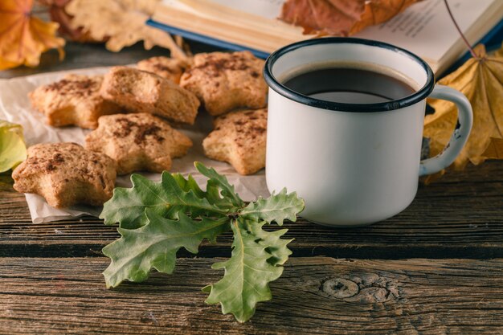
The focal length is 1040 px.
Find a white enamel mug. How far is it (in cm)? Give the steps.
Position in the image: (353, 136)
Edges: (267, 134), (467, 137)
Size in pixels = sqrt((467 - 267)**2 + (137 - 134)**2) = 200 px
Actual size ~ 10.3 cm
Distance = focal length * actual size / size in pixels = 1040 * 10.3 / 200 = 53.6 cm
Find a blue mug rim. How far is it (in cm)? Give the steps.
Position in the image: (347, 106)
Edges: (263, 71), (434, 85)
Size in pixels = sqrt((434 - 263)**2 + (85 - 71)**2) = 172 px
Actual size ~ 8.5 cm
Distance = focal length * actual size / size in pixels = 1040 * 8.5 / 172 = 51.4 cm
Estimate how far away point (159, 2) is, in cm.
73.8
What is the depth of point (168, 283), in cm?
52.5
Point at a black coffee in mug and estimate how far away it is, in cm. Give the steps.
Position in the image: (349, 83)
Edges: (281, 80), (415, 90)
Size in pixels = sqrt((415 - 281)**2 + (90 - 80)**2) = 134 px
Actual size ~ 7.3 cm
Distance = focal length * actual size / size in pixels = 1040 * 7.3 / 134 = 56.7 cm
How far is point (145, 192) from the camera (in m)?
0.54
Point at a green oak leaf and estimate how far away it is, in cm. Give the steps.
Position in the image: (195, 223)
Edges: (100, 215), (290, 251)
Size in pixels = sqrt((290 - 100)**2 + (251 - 215)**2) = 193 px
Actual size ~ 9.8 cm
Distance = focal length * actual size / size in pixels = 1040 * 9.8 / 193 = 52.8 cm
